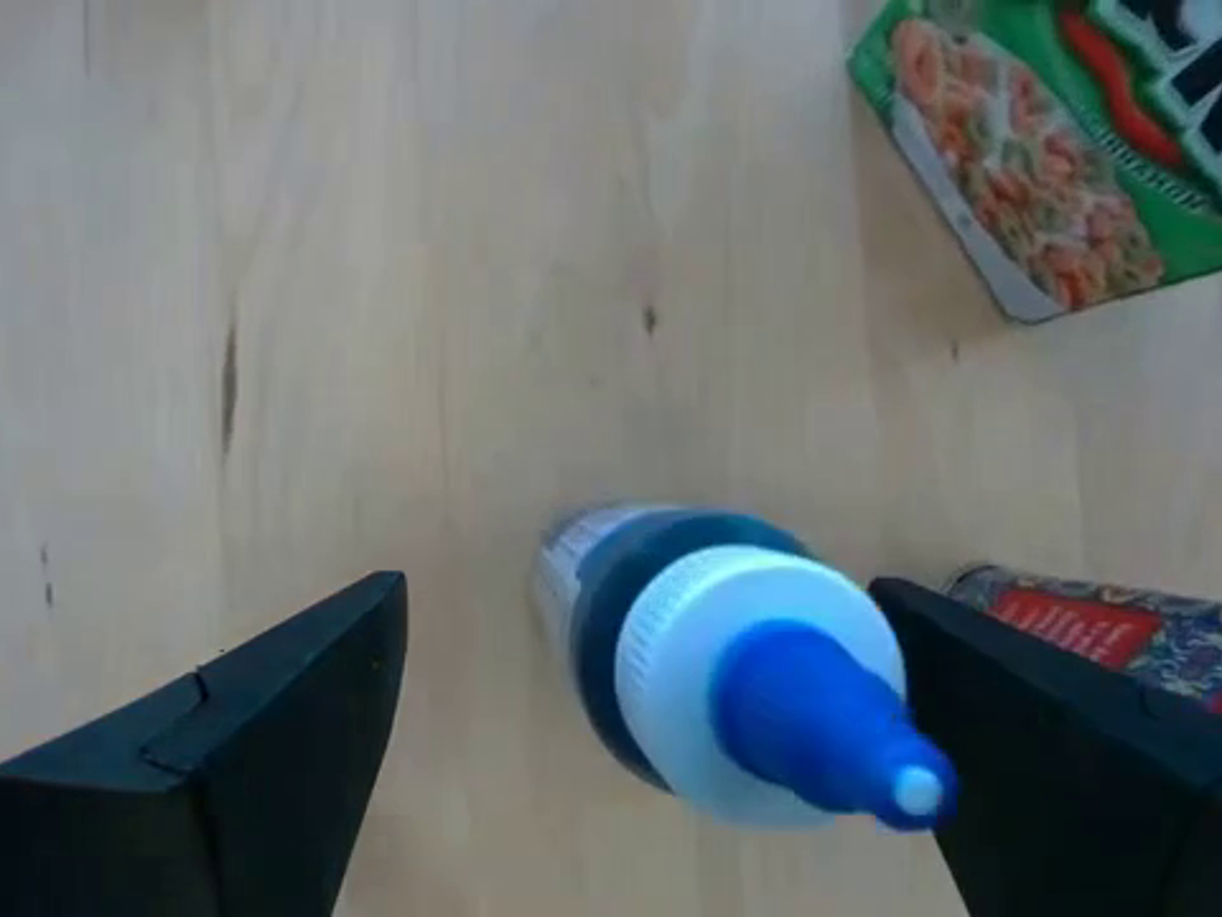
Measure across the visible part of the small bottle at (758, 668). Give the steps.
Real span: about 3.4 cm
Endpoints: (603, 743), (876, 611)
Span in pixels = sqrt((876 - 603)^2 + (743 - 611)^2) = 303 px
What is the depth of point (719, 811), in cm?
7.9
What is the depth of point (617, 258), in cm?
17.7
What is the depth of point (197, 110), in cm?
16.8
